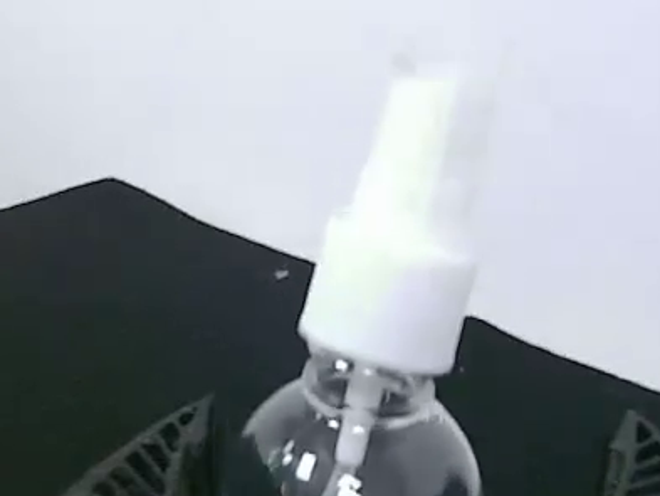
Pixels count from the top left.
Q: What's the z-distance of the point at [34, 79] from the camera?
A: Roughly 22.6in.
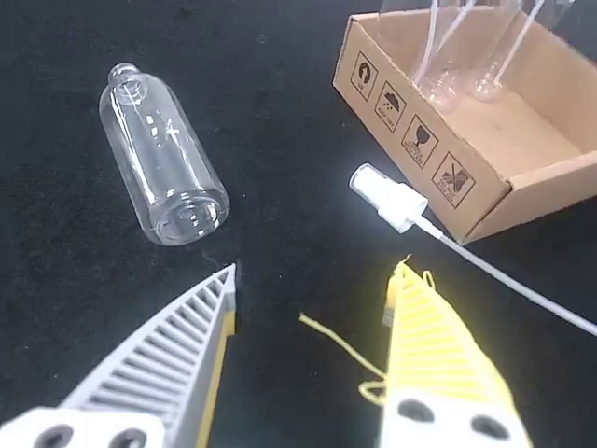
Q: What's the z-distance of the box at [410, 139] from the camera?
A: Roughly 10.0in.
